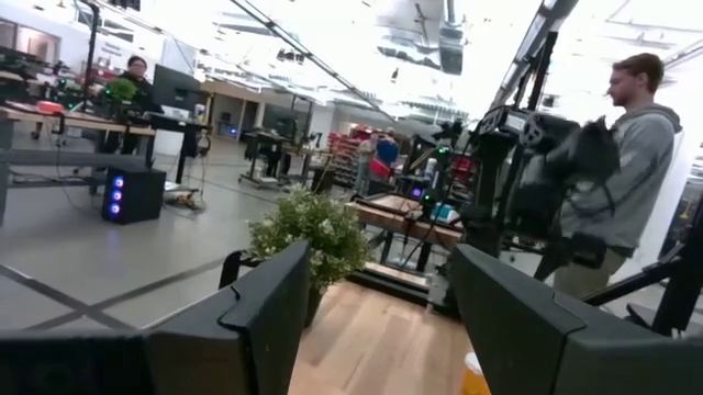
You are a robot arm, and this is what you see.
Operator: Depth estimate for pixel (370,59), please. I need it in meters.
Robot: 4.927 meters
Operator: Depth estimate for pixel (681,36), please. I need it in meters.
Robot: 3.554 meters
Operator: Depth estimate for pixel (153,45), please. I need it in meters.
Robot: 4.452 meters
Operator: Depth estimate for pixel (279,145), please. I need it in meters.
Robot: 4.982 meters
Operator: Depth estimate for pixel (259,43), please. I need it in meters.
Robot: 4.971 meters
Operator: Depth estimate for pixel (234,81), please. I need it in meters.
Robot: 5.101 meters
